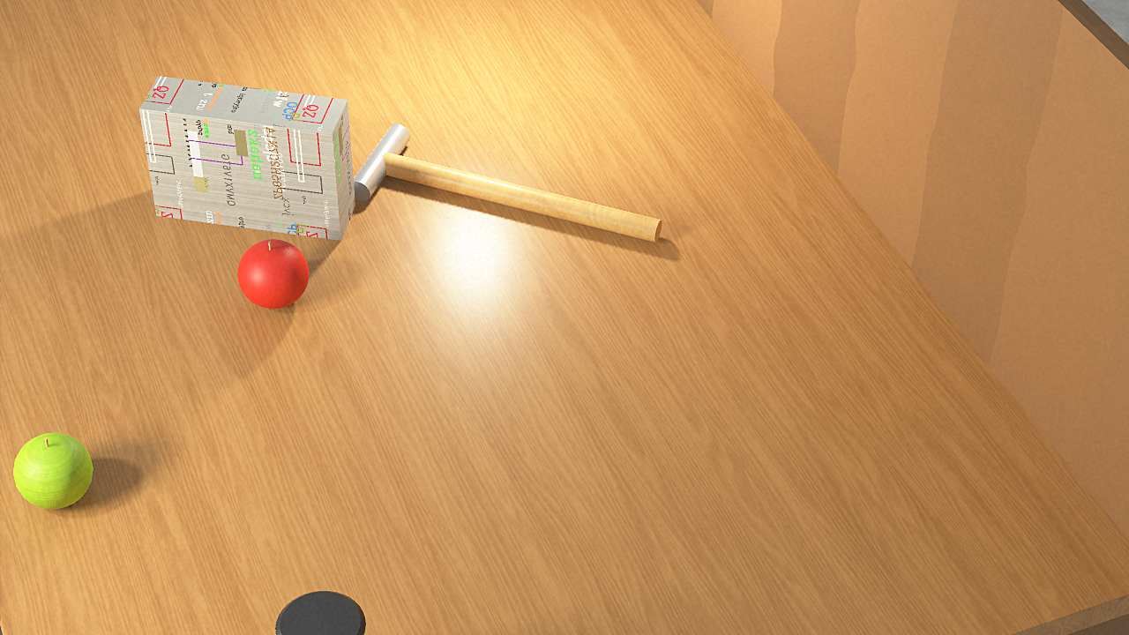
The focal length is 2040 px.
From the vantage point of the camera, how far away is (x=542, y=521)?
189.8cm

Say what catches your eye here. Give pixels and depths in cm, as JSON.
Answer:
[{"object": "box", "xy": [249, 157], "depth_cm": 212.8}]

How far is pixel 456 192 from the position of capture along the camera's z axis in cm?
224.1

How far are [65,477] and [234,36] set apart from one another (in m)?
0.770

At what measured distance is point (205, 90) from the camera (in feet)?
7.009

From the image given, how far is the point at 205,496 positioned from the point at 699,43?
2.926ft

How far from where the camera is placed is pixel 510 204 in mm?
2218

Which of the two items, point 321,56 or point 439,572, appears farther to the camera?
point 321,56

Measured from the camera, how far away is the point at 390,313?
210.3 centimetres

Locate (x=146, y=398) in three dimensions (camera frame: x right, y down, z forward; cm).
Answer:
(-41.2, 8.0, 200.9)

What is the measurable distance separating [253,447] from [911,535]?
63.1 centimetres

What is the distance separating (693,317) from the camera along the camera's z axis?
2.105 m

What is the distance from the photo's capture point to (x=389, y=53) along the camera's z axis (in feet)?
7.994

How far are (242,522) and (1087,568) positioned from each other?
0.780 metres

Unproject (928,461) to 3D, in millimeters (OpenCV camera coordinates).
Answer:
(350, 139, 1959)

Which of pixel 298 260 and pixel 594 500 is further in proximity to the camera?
pixel 298 260

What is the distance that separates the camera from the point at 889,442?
197.7 cm

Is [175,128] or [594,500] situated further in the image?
[175,128]
